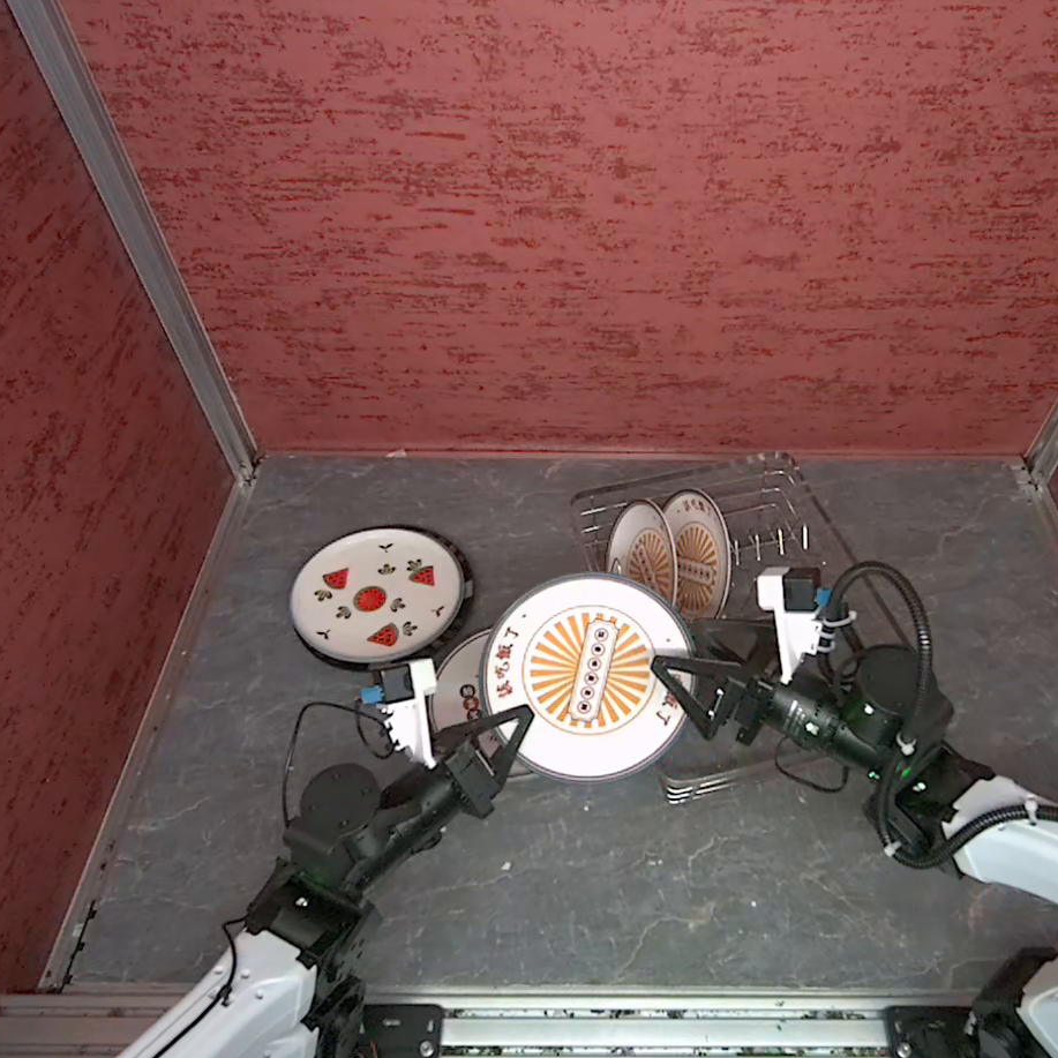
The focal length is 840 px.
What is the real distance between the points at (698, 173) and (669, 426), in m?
0.398
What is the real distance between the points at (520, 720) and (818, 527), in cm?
48.5
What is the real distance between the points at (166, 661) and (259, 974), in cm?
61.7
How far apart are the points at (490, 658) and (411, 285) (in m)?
0.548
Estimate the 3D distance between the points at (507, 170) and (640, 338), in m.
0.279
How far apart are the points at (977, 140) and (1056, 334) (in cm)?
32.7
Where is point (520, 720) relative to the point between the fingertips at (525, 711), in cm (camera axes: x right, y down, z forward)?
-0.3, 0.6, -1.0
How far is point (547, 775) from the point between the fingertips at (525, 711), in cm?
6.3
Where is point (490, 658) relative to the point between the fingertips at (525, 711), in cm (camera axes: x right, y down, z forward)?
-2.8, -5.3, -2.8
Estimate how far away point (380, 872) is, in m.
0.670
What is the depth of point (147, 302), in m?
1.037
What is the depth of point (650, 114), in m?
0.888
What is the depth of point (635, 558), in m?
1.015
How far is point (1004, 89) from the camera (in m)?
0.879
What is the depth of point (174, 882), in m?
0.849
